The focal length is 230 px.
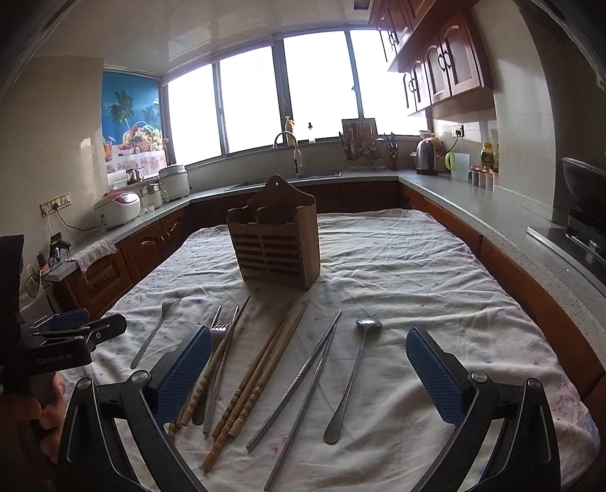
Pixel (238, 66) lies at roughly 65 in from the camera.
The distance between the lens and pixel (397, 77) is 58 in.
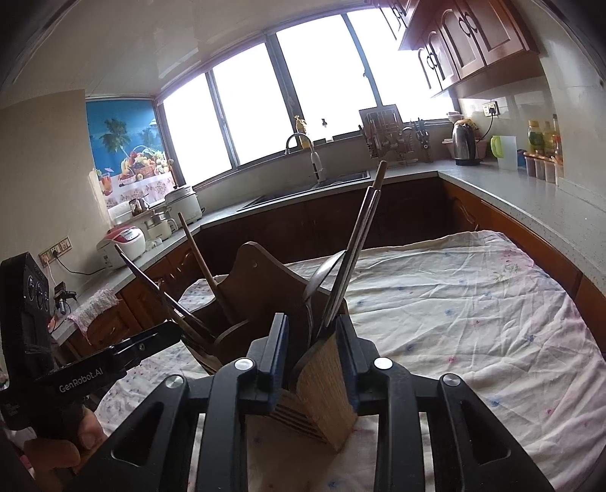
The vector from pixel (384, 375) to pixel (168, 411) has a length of 3 in.
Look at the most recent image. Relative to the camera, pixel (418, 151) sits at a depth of 49 in.
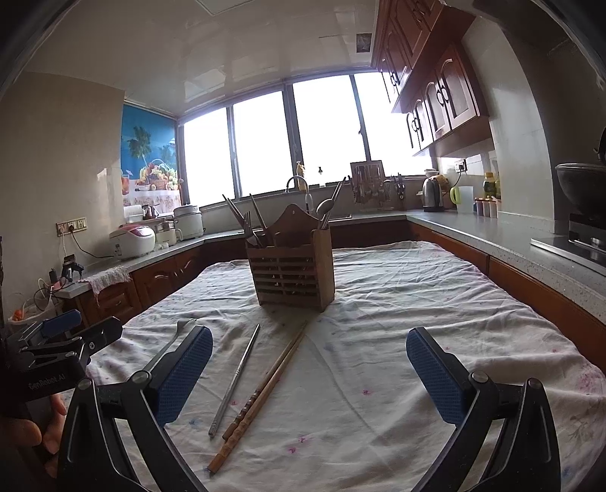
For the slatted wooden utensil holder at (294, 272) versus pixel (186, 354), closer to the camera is pixel (186, 354).
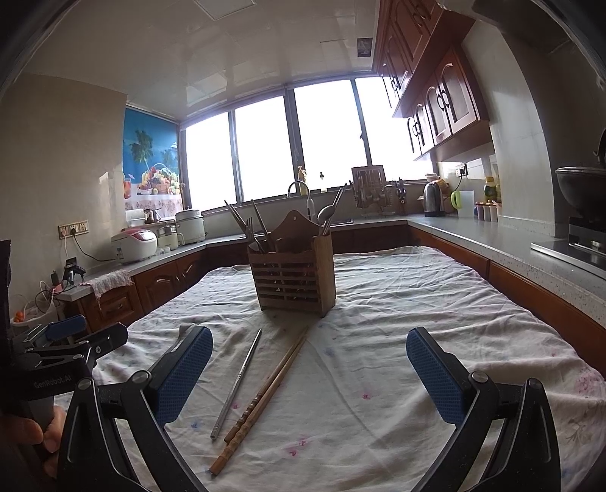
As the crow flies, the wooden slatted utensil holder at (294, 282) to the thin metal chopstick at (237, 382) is 8 in.
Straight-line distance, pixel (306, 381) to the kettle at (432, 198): 58 in.
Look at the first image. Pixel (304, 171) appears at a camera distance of 72 in.
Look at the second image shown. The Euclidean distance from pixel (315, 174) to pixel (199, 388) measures 62 in.
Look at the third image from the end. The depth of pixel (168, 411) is 2 in.
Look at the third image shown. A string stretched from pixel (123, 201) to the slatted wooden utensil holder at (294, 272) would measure 72 in.
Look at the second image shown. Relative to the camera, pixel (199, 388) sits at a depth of 3 in.
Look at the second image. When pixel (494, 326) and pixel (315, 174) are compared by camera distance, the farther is pixel (315, 174).
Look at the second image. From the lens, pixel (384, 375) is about 3 in away.
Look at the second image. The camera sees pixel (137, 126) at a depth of 58 in.
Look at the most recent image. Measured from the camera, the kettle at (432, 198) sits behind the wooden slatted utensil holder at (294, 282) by 36 in.
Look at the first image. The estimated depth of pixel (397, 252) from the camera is 19 in.
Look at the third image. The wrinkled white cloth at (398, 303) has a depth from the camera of 15 in.
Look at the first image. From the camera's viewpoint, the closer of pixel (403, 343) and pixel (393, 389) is pixel (393, 389).
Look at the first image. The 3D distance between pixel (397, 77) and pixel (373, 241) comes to 77 in.
